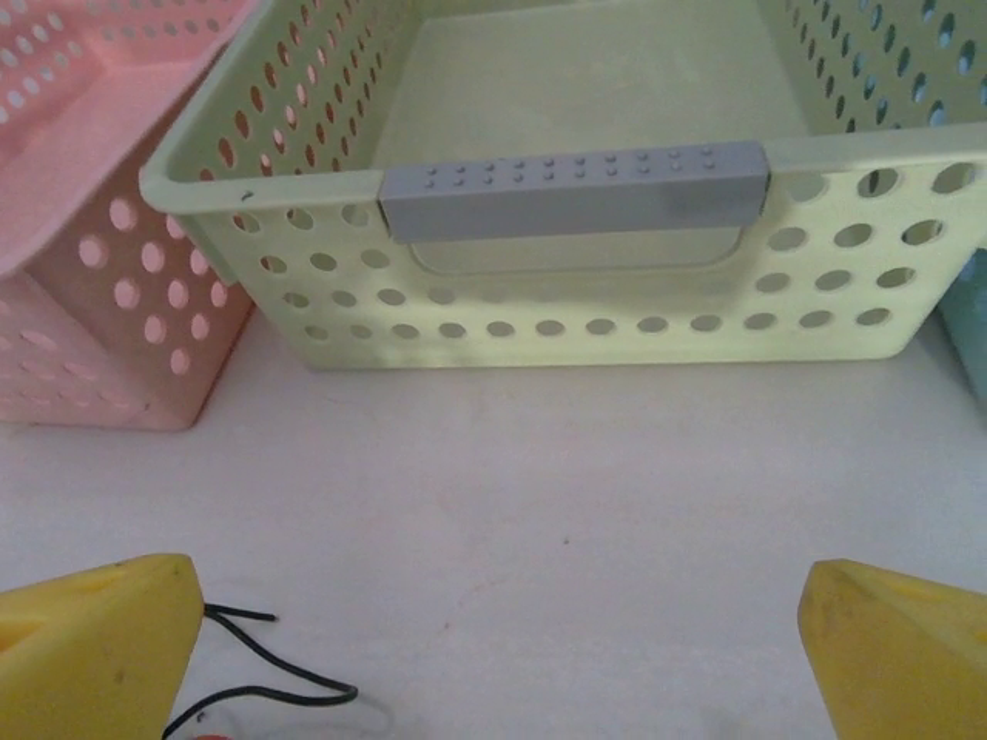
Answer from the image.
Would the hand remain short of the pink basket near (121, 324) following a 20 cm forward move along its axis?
no

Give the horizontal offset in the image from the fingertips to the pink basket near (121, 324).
10.6 cm to the left

